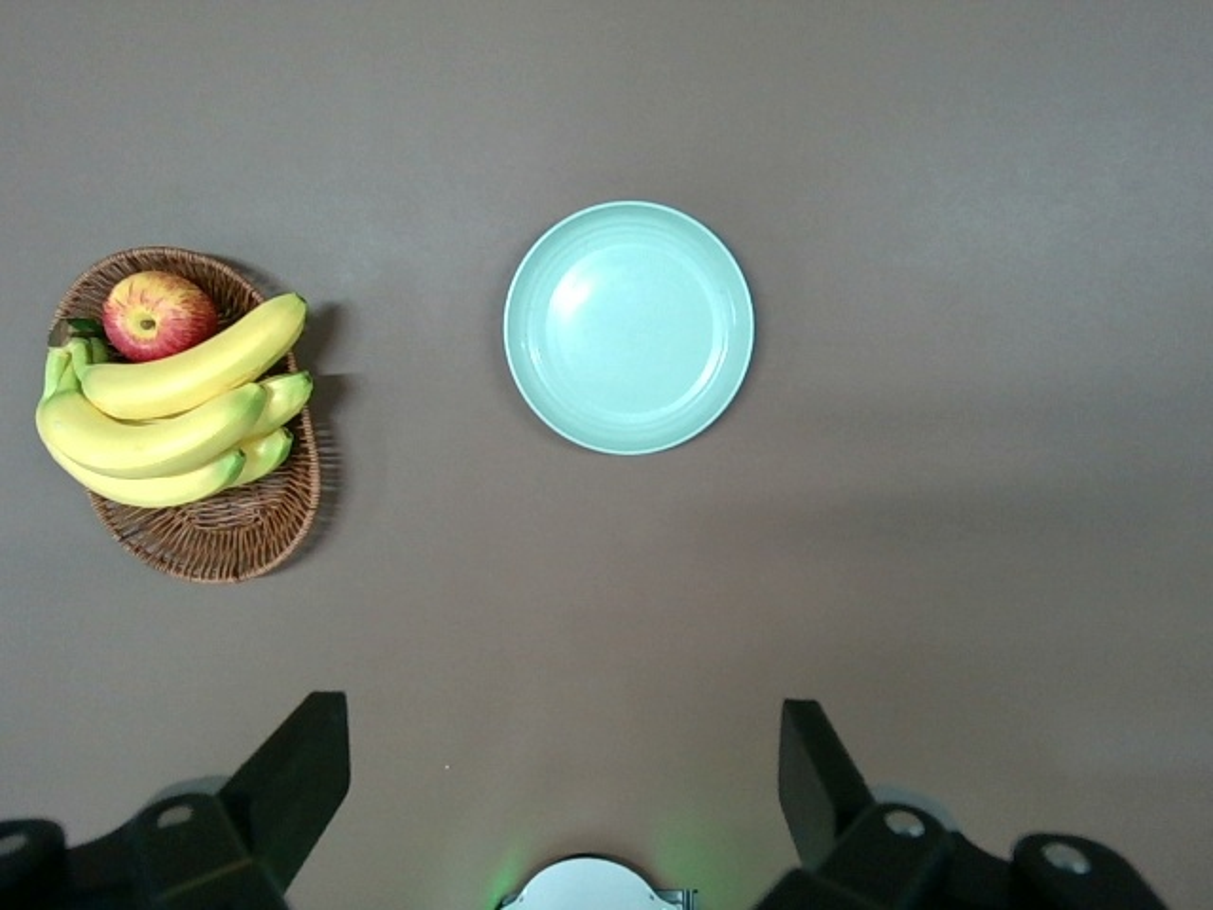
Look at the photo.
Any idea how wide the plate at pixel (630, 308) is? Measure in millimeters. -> That'd be about 198mm.
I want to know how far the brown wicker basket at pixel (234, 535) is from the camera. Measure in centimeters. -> Depth: 64.2cm.
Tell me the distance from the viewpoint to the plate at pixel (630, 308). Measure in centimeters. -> About 59.8cm from the camera.
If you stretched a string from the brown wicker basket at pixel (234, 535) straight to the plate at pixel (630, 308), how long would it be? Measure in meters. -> Just about 0.398m.
